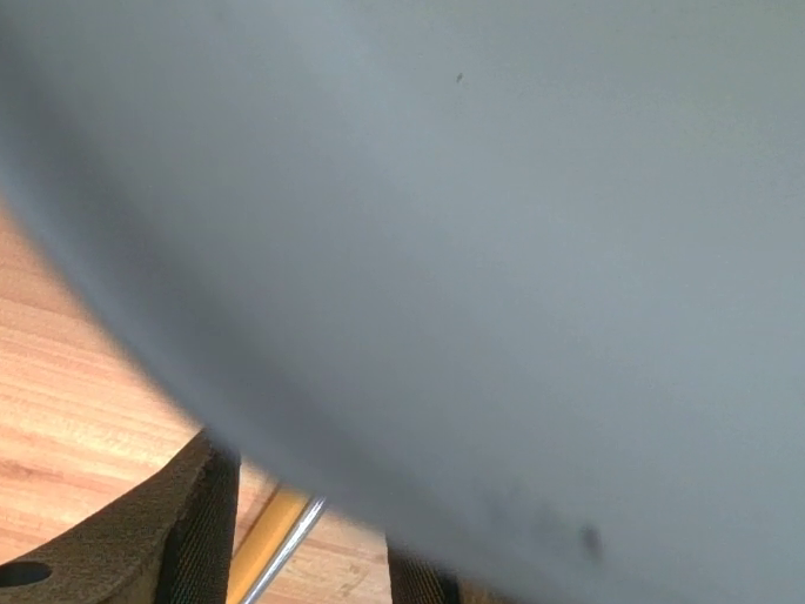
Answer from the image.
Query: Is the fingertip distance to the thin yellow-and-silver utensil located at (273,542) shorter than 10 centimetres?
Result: yes
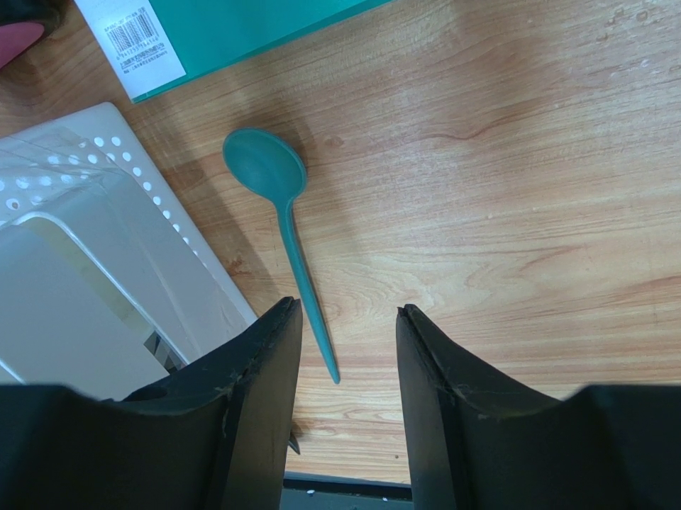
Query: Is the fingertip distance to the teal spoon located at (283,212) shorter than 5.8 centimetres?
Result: no
